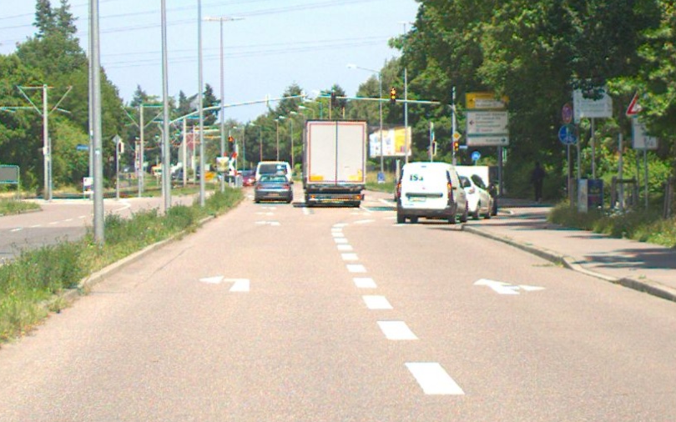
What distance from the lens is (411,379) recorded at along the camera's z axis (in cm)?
2025

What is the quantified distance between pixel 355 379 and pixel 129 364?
200 centimetres

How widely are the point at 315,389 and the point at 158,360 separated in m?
3.04

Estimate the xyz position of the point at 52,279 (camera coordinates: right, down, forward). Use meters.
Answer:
(-3.18, 0.76, 31.90)

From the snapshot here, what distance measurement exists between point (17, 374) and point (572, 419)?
487cm

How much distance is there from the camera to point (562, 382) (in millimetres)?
20189

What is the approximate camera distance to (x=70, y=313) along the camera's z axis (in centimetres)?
2825

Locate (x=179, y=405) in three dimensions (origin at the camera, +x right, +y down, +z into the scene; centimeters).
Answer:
(-99, 121, 1791)

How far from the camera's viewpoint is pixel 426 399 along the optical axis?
18645mm

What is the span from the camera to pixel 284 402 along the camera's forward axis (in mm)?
18324

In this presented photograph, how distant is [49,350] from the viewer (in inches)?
914

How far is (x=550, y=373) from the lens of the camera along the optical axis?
2105 centimetres

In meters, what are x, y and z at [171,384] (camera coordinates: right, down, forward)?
(-1.15, 1.19, 19.68)

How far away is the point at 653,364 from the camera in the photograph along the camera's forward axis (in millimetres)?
21715

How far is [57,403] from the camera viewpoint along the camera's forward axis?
1808 centimetres
